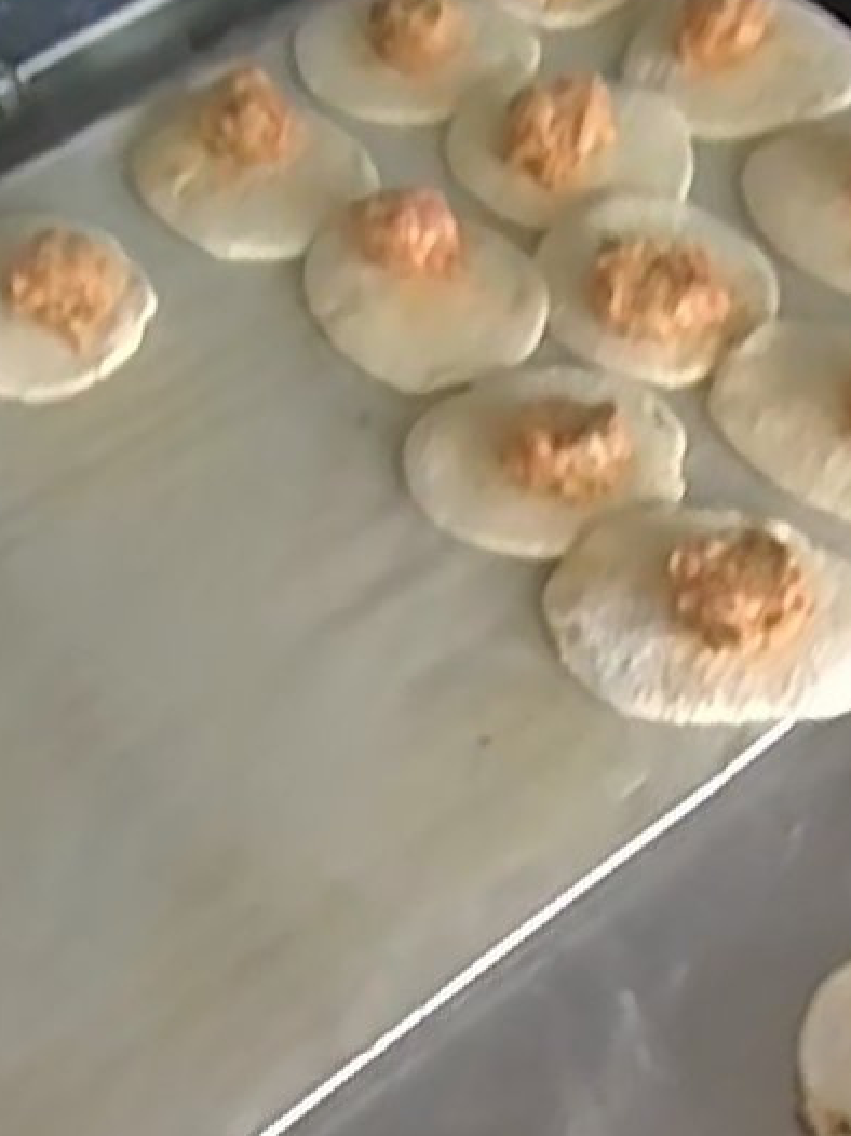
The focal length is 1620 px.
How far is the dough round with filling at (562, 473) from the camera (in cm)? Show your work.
Edge pixels: (401, 458), (684, 458)
Real size ≈ 10.2 cm
Apparent size = 684 - 401 = 283 px
Depth = focal length * real size / apparent size = 1620 * 10.2 / 283 = 58.4 cm
